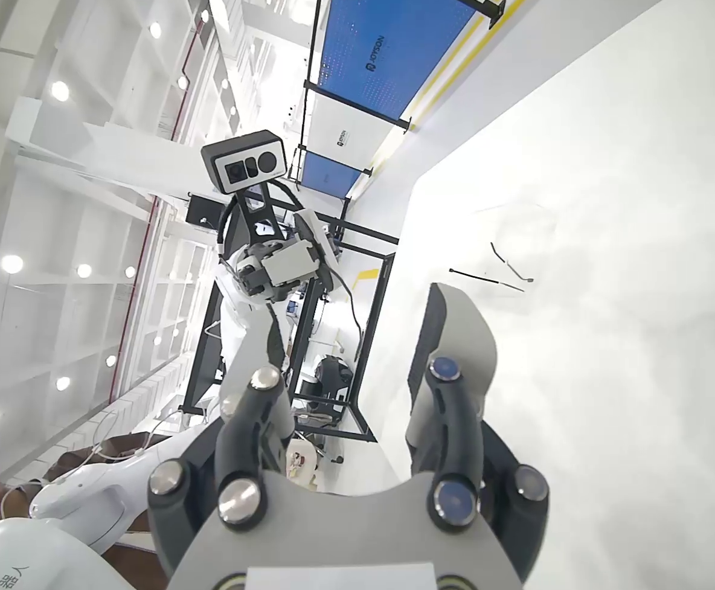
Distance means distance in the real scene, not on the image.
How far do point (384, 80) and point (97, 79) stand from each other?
319.1 centimetres

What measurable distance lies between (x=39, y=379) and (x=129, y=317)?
144.5cm

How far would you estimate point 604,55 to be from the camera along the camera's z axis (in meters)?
0.27

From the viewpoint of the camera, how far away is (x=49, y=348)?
10.210ft

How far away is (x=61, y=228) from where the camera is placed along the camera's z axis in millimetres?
2964

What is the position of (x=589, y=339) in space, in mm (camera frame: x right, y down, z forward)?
(188, 38, 234)

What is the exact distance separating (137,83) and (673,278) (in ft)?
16.93

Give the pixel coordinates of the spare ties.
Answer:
(487, 279)

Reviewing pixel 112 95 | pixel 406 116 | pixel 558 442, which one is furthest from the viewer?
pixel 112 95

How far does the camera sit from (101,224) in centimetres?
353.5

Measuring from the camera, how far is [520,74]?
1324 mm

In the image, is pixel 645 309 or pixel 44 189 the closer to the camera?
pixel 645 309

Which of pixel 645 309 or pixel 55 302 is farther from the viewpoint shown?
pixel 55 302

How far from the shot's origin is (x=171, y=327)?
5.38 m

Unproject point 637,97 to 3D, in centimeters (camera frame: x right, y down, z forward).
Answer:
(24.2, -17.0, 22.7)

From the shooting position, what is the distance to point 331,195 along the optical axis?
392.8cm

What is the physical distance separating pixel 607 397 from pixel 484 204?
0.978 ft

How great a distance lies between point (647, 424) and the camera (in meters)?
0.18
